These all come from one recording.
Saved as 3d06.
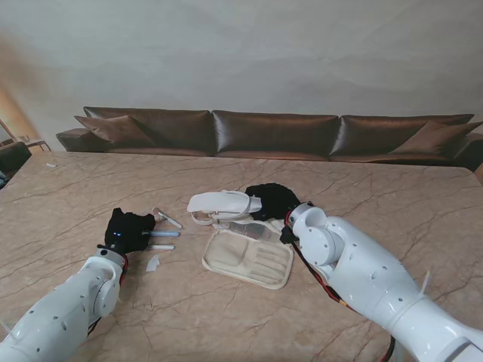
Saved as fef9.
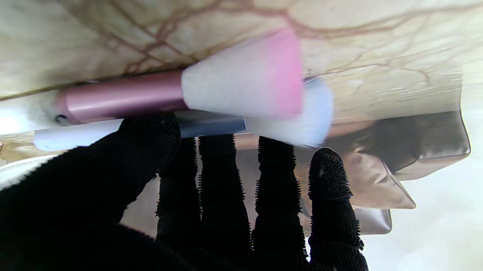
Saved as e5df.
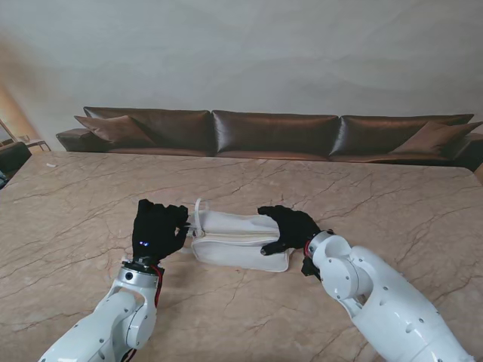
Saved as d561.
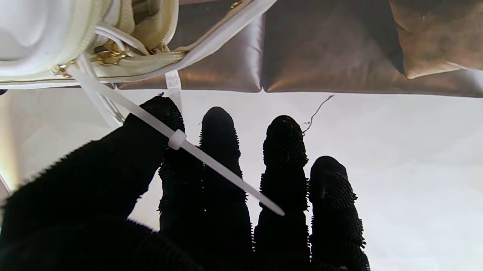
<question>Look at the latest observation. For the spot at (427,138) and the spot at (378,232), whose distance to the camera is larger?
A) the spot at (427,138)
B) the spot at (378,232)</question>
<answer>B)</answer>
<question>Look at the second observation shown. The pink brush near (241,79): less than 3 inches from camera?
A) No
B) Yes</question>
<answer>B)</answer>
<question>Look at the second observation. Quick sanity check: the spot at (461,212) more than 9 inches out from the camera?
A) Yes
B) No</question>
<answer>A)</answer>
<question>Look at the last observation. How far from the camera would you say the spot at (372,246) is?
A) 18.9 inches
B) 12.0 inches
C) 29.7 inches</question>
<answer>A)</answer>
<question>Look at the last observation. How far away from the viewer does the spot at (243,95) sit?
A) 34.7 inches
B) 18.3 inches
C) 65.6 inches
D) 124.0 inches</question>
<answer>B)</answer>
